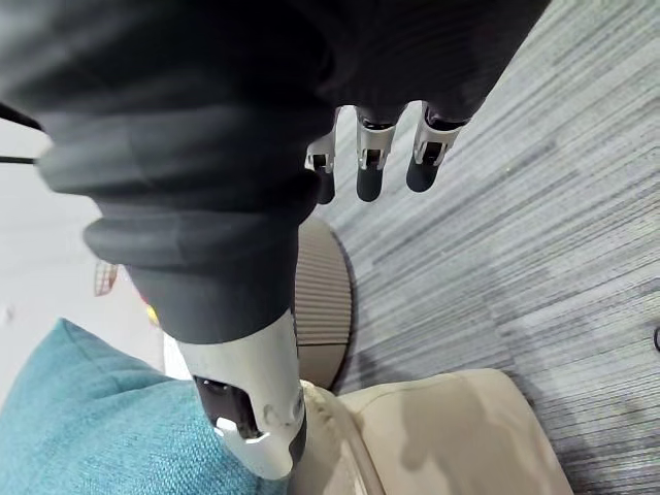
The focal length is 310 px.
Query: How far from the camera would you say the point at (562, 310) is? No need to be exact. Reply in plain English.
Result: 48 cm or so.
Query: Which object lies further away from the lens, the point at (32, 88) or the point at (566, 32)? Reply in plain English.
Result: It's the point at (566, 32).
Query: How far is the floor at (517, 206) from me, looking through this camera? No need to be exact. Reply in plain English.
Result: About 55 cm.
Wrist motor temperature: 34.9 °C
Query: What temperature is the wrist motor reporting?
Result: The wrist motor is reporting 34.9 °C.
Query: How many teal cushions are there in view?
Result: just one
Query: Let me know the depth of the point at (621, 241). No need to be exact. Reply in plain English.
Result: That's 45 cm.
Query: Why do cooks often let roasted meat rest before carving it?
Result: Resting lets the juices settle back into the meat, so less runs out when it is cut.
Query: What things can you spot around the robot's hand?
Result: teal cushion, beige seat, round ribbed object, grey streaked floor
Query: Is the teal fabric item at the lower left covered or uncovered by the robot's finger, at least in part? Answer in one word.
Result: Covered
